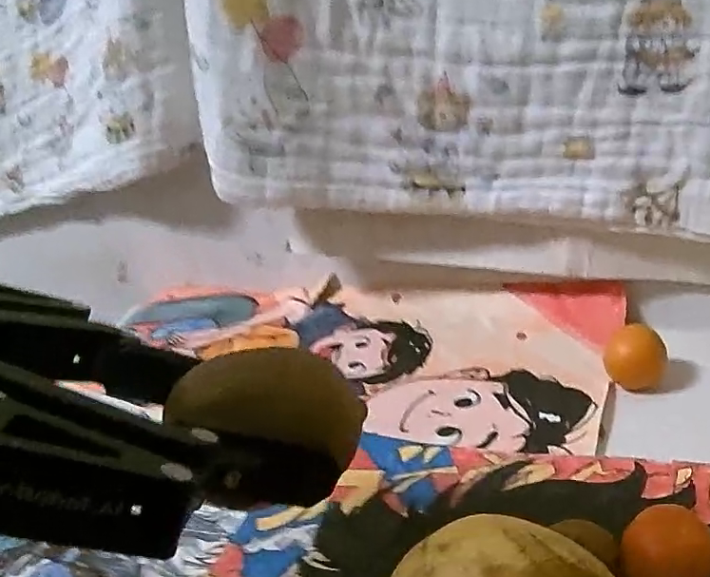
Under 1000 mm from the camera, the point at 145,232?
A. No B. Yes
B
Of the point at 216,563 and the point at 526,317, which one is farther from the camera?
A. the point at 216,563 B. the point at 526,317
B
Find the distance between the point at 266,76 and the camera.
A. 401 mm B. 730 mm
A
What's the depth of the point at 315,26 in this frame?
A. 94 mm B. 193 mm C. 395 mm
C
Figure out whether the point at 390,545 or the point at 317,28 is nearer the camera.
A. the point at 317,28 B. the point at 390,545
B
